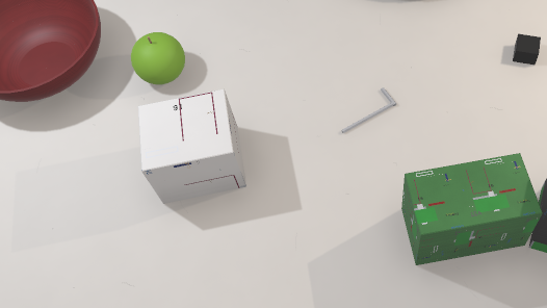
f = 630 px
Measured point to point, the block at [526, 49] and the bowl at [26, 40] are 63.3cm apart.
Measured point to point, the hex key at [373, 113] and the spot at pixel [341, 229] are 14.7cm apart.
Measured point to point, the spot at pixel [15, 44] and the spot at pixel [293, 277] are 48.6cm apart.
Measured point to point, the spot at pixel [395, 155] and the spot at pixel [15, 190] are 43.4cm apart.
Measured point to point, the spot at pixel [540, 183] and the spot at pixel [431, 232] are 17.8cm apart.
